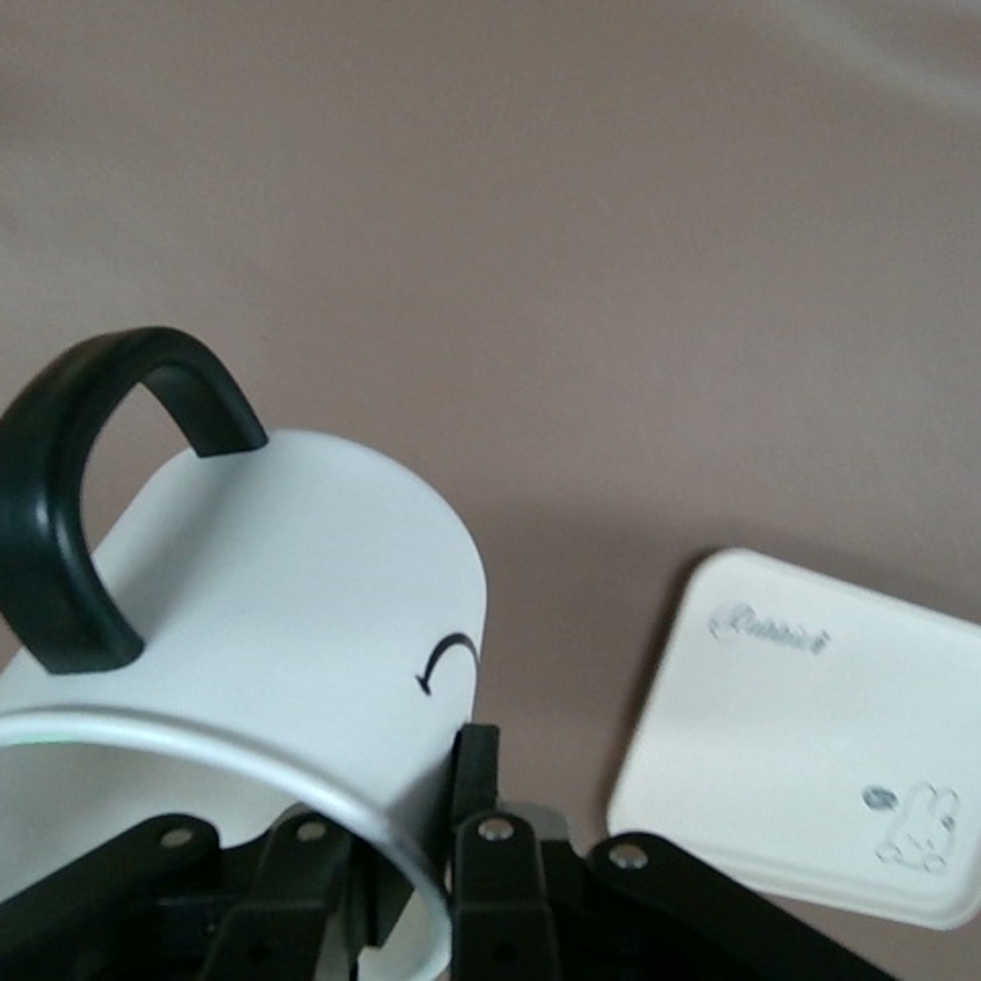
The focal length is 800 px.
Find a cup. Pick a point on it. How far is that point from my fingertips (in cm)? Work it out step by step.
Where the fingertips would meet: pixel (443, 798), depth: about 16.4 cm
Cup: pixel (297, 581), depth: about 13.9 cm
Forward = object depth - fingertip depth = 13.9 - 16.4 = -2.5 cm
Right of the fingertips: about -2.4 cm
Down from the fingertips: about -4.8 cm
Total distance = sqrt(forward^2 + right^2 + down^2) = sqrt((-2.5)^2 + (-2.4)^2 + (-4.8)^2) = 5.9 cm
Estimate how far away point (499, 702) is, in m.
0.51
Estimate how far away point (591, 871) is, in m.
0.11
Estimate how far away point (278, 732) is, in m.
0.12
